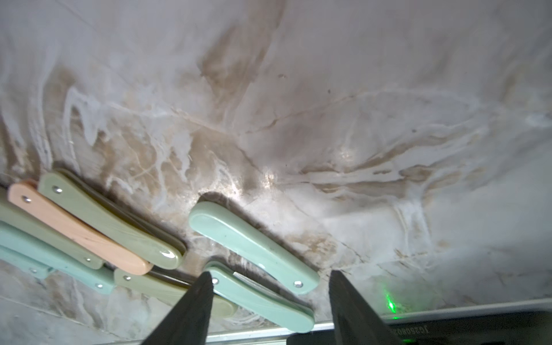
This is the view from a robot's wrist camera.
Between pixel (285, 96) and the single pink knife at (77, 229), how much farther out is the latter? 40 mm
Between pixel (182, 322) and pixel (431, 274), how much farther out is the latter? 67 mm
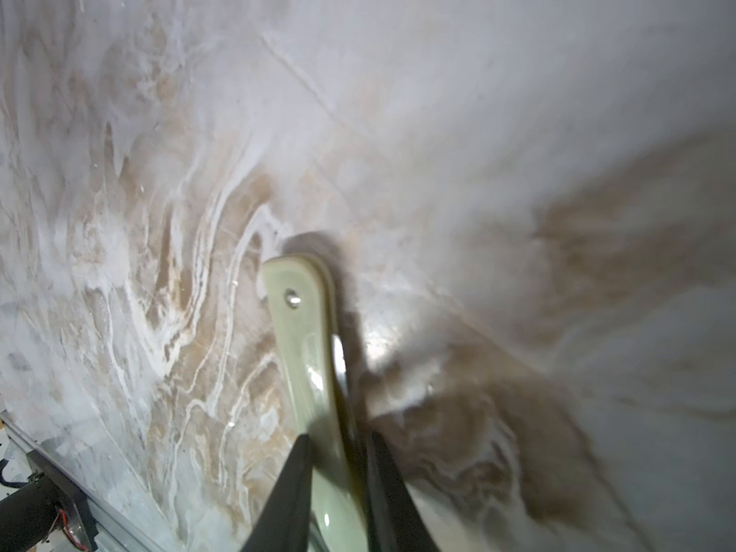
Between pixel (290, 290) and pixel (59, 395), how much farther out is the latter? 179 mm
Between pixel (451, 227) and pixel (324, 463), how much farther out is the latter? 27 mm
